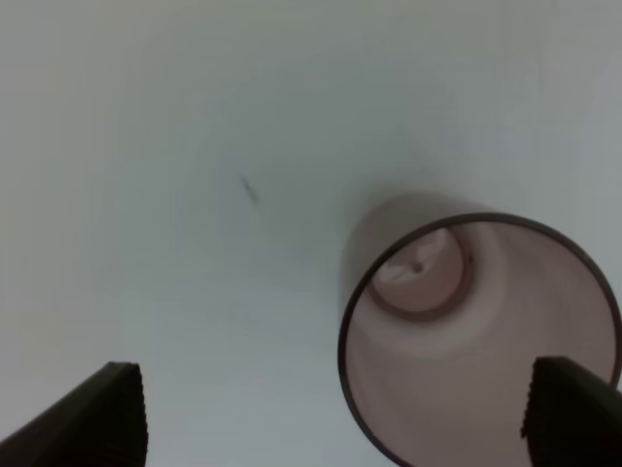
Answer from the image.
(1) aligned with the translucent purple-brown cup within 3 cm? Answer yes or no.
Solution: no
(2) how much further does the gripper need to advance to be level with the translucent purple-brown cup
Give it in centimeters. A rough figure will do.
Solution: approx. 11 cm
